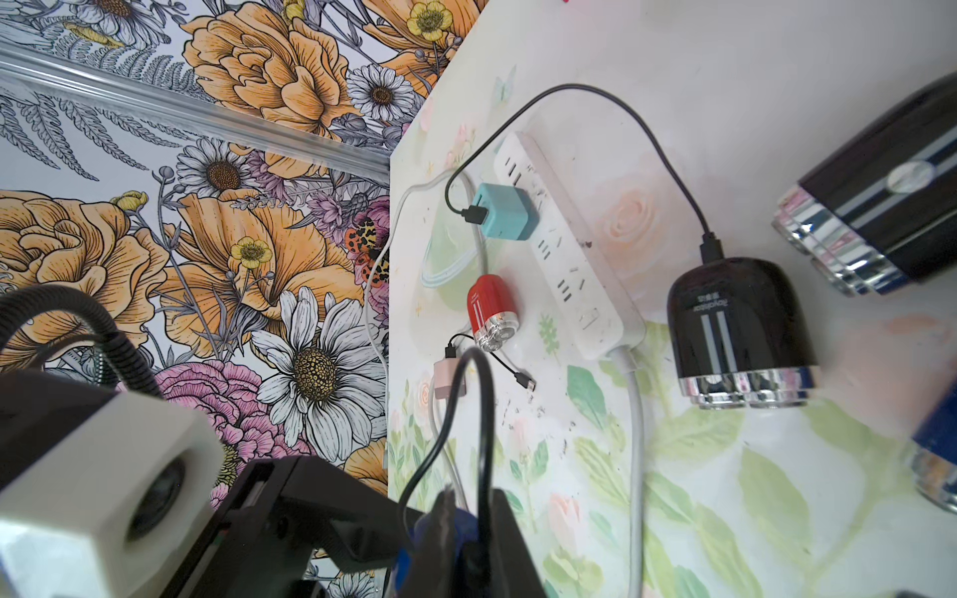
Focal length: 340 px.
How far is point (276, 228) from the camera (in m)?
0.68
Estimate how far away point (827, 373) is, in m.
0.15
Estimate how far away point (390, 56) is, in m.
0.53
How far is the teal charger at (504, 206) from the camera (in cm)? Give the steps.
Actual span ≈ 4.4 cm
Endpoints: (502, 238), (507, 185)
Span in the image = √((507 − 502)² + (238 − 185)²) = 53 px
Depth = focal length × actual span / span in the image = 340 × 4.4 / 53 = 28.2 cm
